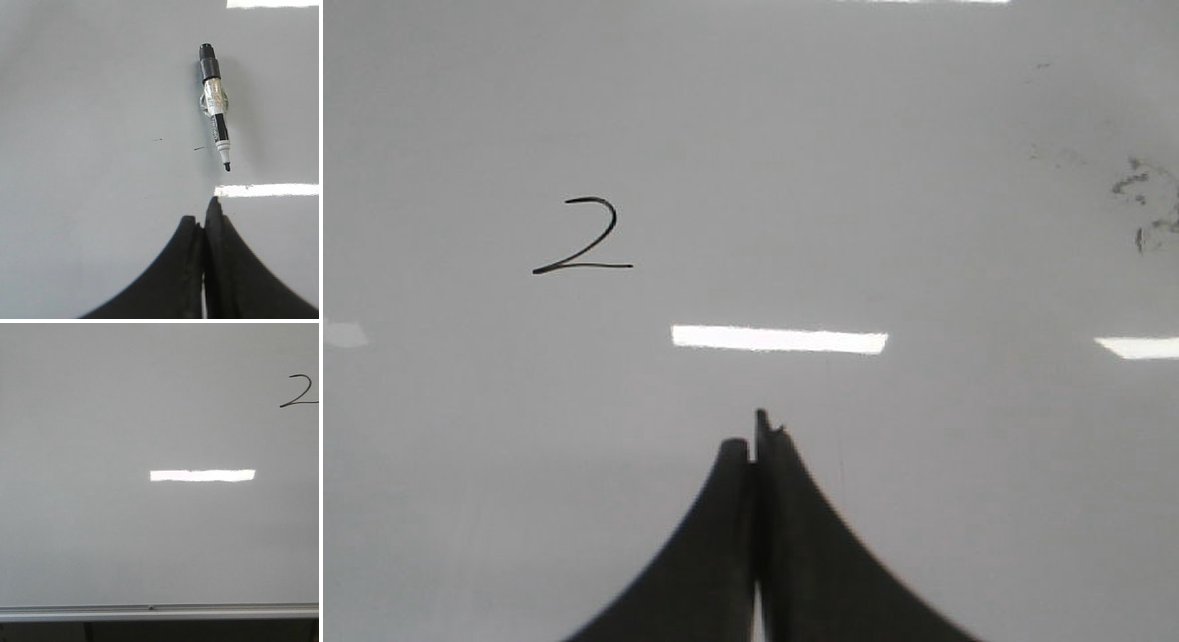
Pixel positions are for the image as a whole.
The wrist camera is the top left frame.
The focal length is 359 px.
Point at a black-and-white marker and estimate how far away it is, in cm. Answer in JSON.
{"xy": [217, 117], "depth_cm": 35.3}
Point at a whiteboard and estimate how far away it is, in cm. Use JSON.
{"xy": [68, 110], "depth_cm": 37.9}
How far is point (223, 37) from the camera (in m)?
0.399
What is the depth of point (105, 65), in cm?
39.0
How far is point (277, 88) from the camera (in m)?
0.390
